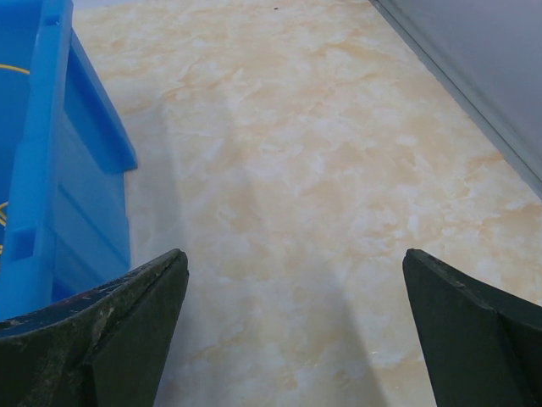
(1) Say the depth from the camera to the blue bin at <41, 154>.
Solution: 13.4cm
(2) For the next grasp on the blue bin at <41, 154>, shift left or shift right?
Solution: left
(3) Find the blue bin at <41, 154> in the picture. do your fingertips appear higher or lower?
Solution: lower
